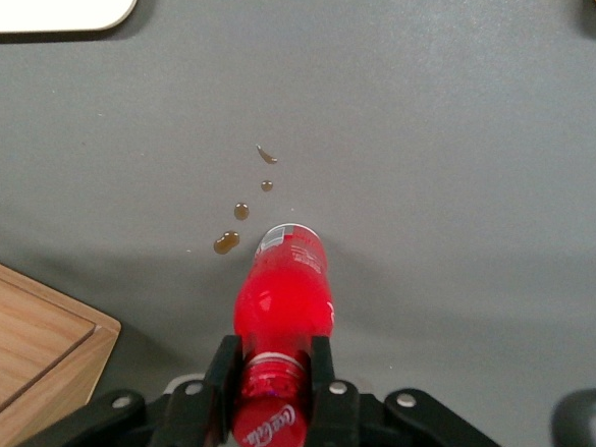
In three-dimensional space, how far apart are the spot at column 538, row 265 and the spot at column 164, row 194?
A: 5.0 inches
B: 7.6 inches
C: 11.7 inches
=> C
What's the as-the-crow-flies distance from the spot at column 172, row 213 to the spot at column 409, row 31?
A: 12.5 inches
B: 8.5 inches
C: 5.8 inches
=> B
Where along the depth axis is the spot at column 84, row 223, counting from the camera?
A: 6.2 inches
B: 44.5 inches
C: 11.9 inches
D: 23.0 inches
=> C
What's the depth of the spot at column 538, row 265 in this frame?
A: 12.2 inches
B: 5.8 inches
=> A
So how far is the spot at column 169, row 209 from the spot at column 84, row 223?
A: 1.3 inches
B: 2.7 inches
C: 3.9 inches
D: 1.9 inches
=> B
Depth estimate for the spot at column 492, row 356, please.
A: 7.1 inches
B: 12.9 inches
=> B
